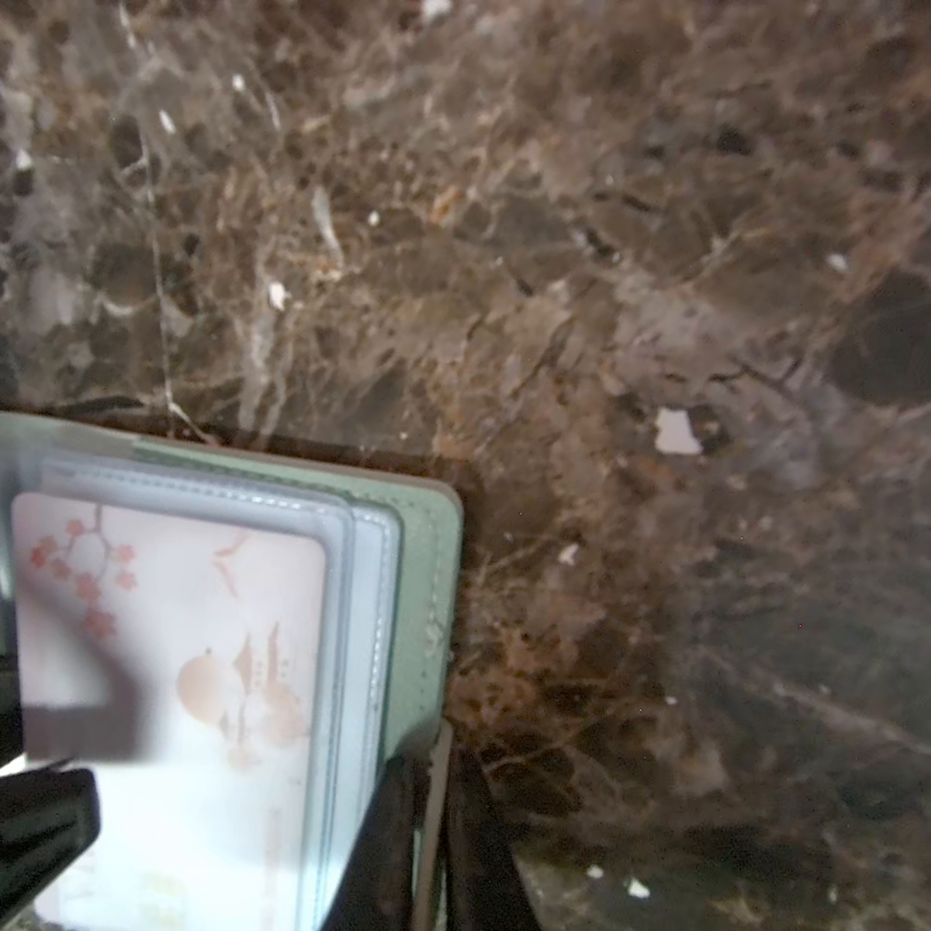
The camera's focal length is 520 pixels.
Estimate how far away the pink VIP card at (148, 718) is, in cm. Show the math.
Physical span ~ 5.4 cm
Edges: (24, 708), (308, 732)
Span in the image = sqrt((308 - 24)**2 + (732 - 708)**2) = 285 px
Depth = focal length * physical span / span in the image = 520 * 5.4 / 285 = 9.9 cm
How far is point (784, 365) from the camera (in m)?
0.076
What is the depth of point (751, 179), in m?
0.072
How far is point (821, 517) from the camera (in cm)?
7.9
